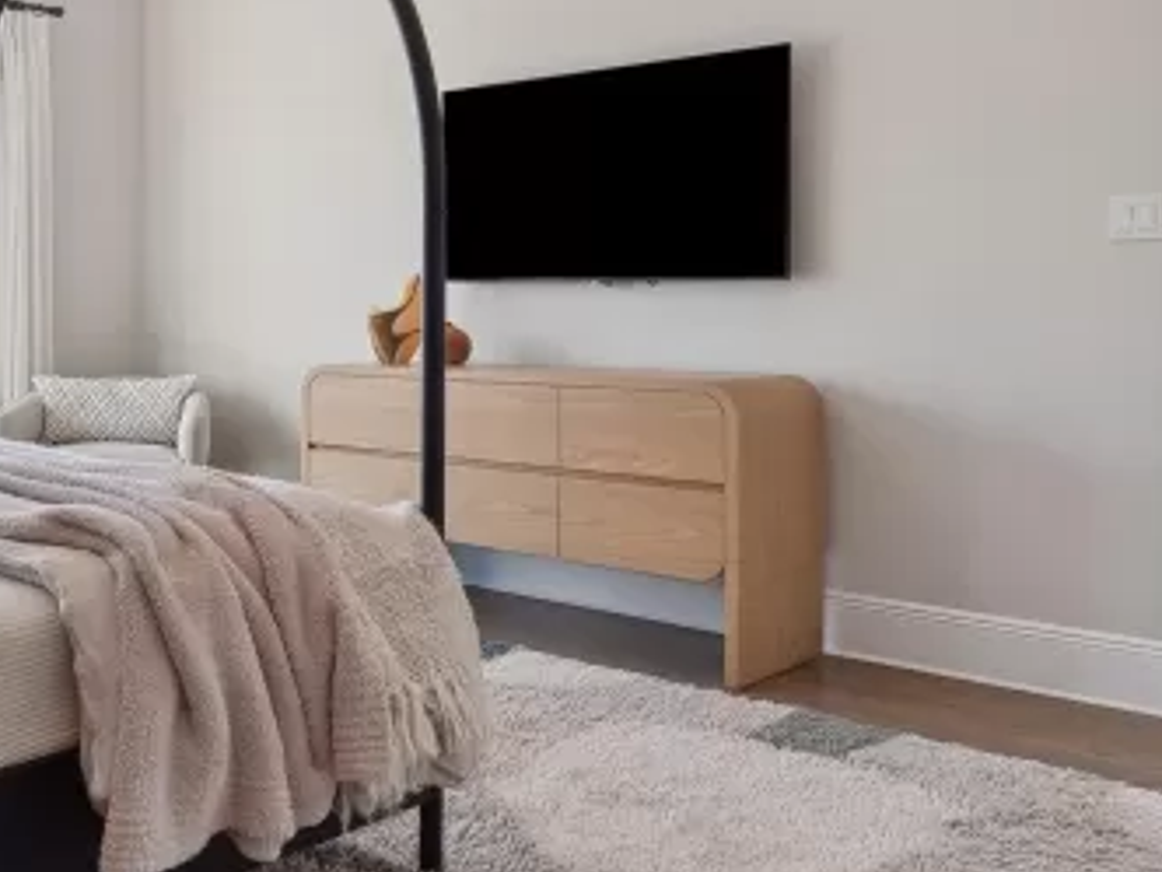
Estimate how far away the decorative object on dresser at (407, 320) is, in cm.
430.9
